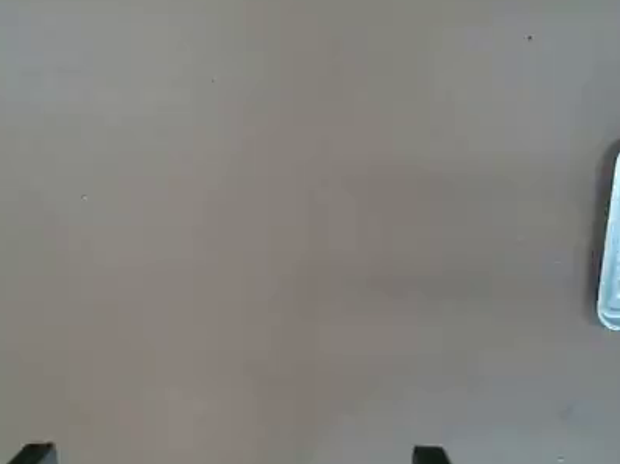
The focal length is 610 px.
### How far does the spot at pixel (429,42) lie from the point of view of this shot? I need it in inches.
Approx. 22.8 inches

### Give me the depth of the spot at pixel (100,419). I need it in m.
Approx. 0.629 meters

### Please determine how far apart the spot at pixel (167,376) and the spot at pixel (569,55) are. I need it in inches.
Approx. 20.0 inches

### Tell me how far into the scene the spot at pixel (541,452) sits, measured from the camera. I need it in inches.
Approx. 26.6 inches

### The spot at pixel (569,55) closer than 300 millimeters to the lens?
Nope

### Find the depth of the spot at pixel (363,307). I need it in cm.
Approx. 62.7 centimeters

